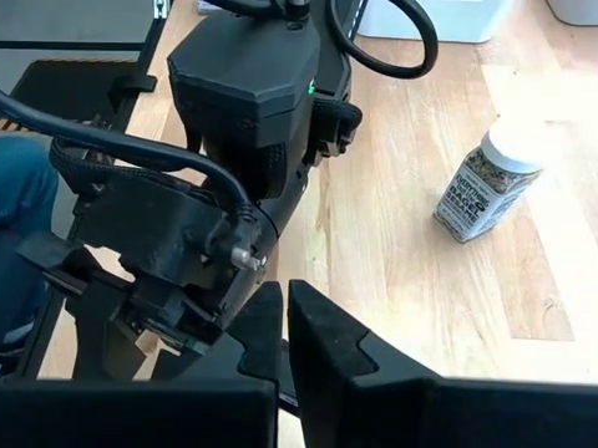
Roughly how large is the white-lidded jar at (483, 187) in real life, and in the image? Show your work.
Real span ≈ 10.7 cm
Opposite edges: (450, 228), (538, 123)
Apparent span = √((538 - 450)² + (228 - 123)²) = 137 px
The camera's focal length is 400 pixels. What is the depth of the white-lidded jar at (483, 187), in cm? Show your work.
Distance = focal length × real span / apparent span = 400 × 10.7 / 137 = 31.2 cm
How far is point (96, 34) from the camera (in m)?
2.08
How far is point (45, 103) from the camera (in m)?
1.78
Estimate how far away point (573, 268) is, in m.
0.34
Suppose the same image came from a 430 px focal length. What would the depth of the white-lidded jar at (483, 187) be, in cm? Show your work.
Distance = focal length × real span / apparent span = 430 × 10.7 / 137 = 33.6 cm
